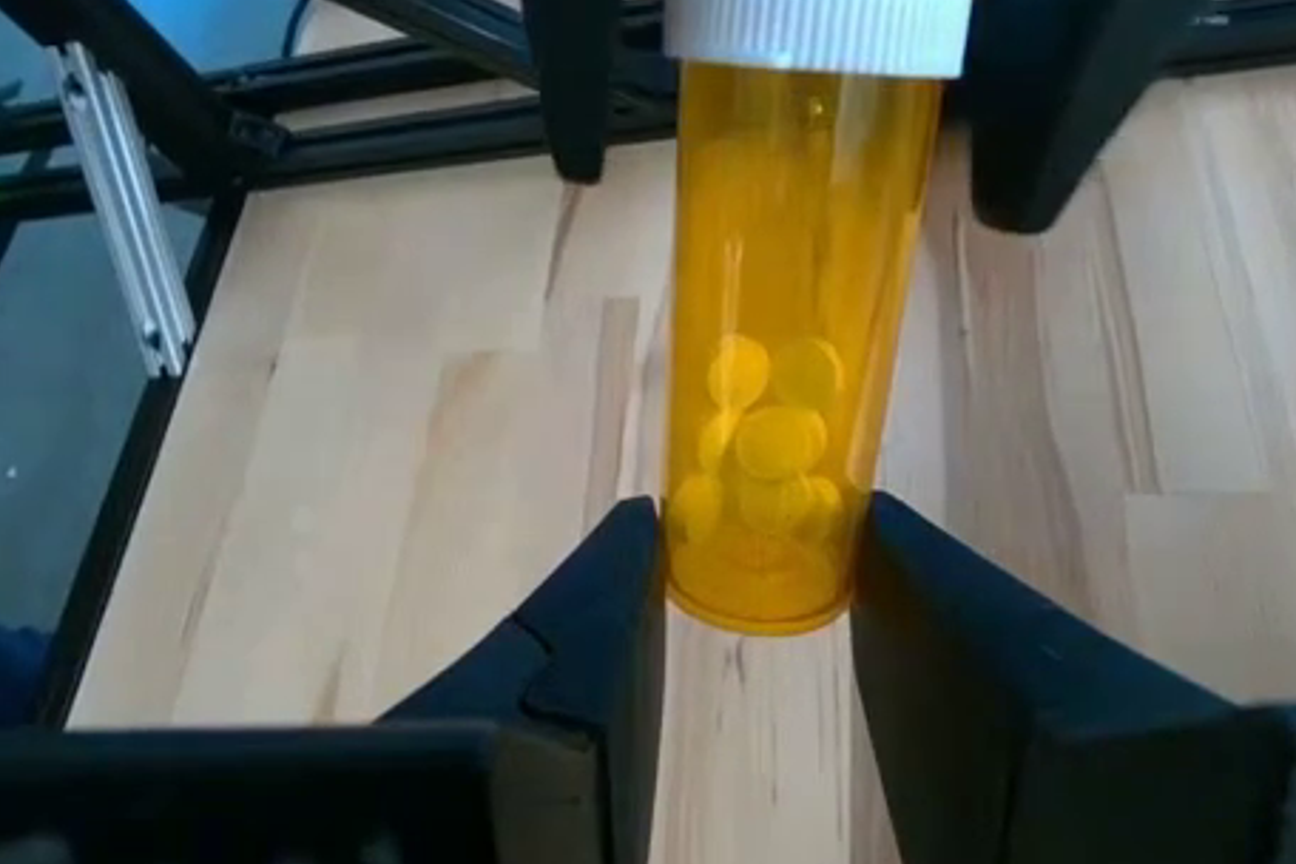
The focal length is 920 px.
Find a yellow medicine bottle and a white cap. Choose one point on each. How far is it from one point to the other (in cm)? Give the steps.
Yellow medicine bottle: pixel (819, 61), depth ≈ 7.9 cm
White cap: pixel (746, 21), depth ≈ 7.9 cm
Difference across the image ≈ 0.7 cm
Depth difference = 7.9 - 7.9 = 0.0 cm
Distance = sqrt(difference across the image^2 + depth difference^2) = sqrt(0.7^2 + 0.0^2) = 0.7 cm
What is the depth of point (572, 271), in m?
0.398
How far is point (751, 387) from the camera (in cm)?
9.2
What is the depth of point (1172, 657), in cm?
27.4
